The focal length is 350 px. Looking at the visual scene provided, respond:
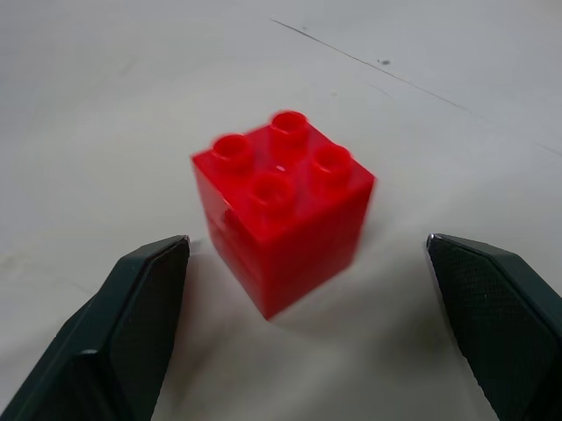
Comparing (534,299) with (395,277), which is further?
(395,277)

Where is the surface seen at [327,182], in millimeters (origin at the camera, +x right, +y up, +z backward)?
(11, 6, -75)

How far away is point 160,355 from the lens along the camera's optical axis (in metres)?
0.07

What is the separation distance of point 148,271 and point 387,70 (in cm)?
14.9

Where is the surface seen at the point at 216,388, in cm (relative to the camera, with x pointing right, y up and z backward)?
(-1.4, -4.1, -7.8)

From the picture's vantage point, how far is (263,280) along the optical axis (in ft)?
0.25

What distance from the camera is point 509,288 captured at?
0.07 meters

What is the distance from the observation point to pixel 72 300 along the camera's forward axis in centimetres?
8.9

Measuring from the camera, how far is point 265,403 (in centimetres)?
7.6

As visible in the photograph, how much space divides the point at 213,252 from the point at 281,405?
0.144ft

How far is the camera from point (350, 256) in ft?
0.31

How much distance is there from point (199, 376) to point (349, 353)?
0.04m

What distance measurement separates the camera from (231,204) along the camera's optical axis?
2.87 inches

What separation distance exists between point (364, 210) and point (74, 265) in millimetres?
81

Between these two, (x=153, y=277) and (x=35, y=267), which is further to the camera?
(x=35, y=267)

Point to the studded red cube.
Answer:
[281,218]

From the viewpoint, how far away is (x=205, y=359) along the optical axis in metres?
0.08
